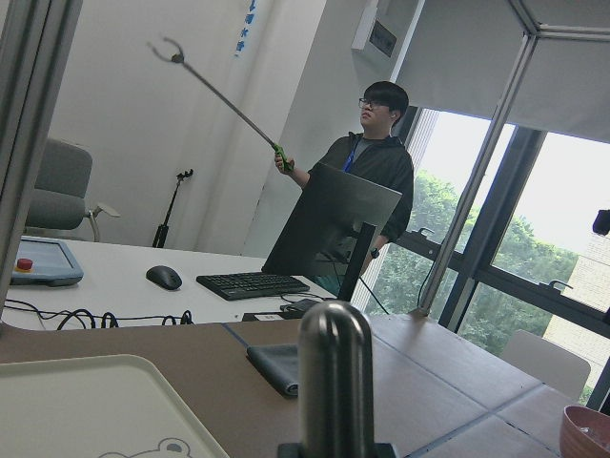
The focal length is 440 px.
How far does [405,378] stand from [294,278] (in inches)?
32.66

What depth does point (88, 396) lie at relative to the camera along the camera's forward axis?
51.7 centimetres

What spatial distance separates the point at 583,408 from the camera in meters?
0.78

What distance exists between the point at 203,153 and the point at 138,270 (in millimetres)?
1633

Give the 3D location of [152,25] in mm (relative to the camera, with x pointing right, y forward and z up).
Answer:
(-853, 2460, 1146)

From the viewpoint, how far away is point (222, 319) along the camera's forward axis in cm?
112.6

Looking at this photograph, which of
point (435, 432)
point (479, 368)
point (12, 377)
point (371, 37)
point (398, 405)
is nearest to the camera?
point (12, 377)

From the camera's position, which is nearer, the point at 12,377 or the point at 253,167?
the point at 12,377

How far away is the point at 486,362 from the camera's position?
1194 mm

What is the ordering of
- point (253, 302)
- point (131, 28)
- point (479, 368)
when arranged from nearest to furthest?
1. point (479, 368)
2. point (253, 302)
3. point (131, 28)

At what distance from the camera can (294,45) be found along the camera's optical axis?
2.40 meters

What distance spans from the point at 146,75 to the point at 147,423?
2.42 metres

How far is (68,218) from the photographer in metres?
2.24

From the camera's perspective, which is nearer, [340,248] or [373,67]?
[340,248]

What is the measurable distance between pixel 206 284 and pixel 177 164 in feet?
5.62

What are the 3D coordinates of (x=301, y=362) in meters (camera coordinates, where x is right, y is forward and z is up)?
(-0.001, 0.120, -0.035)

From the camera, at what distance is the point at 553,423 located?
0.94m

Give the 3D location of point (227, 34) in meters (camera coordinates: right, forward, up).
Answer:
(-0.470, 2.668, 1.184)

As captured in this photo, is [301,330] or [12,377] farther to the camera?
[12,377]

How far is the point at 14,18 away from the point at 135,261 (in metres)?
0.94

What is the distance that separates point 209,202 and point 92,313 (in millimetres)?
1865

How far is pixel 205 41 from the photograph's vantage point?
2689 millimetres

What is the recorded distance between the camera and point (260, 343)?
2.712 ft
